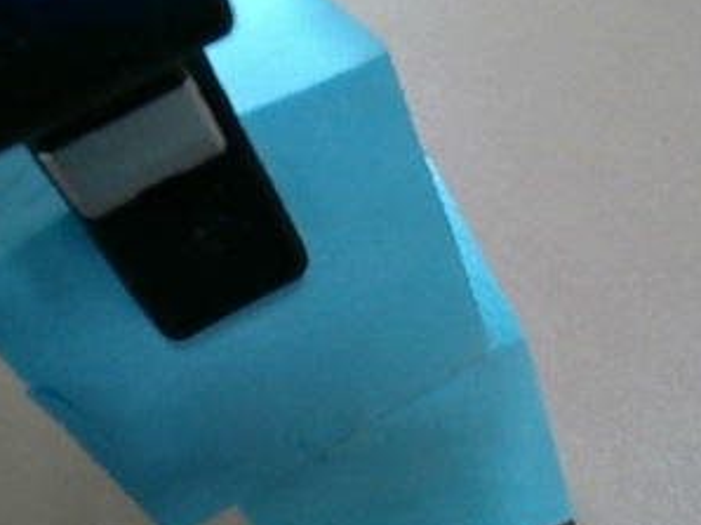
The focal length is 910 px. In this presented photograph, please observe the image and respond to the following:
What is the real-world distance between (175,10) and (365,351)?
0.236 feet

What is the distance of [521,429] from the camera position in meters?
0.17

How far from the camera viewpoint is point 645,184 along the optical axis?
0.26m

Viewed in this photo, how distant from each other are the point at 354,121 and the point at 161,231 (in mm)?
28

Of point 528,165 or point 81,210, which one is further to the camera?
point 528,165

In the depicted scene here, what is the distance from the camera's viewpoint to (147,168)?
0.10m

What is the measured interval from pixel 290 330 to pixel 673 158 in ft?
0.54

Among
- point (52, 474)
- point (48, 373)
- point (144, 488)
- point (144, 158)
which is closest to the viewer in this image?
point (144, 158)

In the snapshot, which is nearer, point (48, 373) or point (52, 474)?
point (48, 373)

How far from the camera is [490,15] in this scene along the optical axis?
1.102 feet

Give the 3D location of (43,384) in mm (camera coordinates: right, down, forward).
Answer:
(-42, 17, 126)

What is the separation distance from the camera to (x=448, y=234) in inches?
5.30

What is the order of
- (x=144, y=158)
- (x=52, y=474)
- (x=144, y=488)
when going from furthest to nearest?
(x=52, y=474) > (x=144, y=488) > (x=144, y=158)

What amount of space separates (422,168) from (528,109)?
0.585ft

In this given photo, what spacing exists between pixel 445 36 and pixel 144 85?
0.26 meters

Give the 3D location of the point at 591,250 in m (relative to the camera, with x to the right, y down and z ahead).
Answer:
(0.066, -0.003, 0.247)

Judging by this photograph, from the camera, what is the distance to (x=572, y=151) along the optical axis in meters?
0.28

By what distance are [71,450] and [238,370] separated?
141mm

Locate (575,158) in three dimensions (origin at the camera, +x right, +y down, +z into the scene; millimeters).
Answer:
(67, -31, 272)

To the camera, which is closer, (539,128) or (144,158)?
(144,158)

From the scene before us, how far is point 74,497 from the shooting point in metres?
0.25

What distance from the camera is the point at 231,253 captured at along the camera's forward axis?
11.6 centimetres

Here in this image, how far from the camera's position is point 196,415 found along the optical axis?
140 millimetres
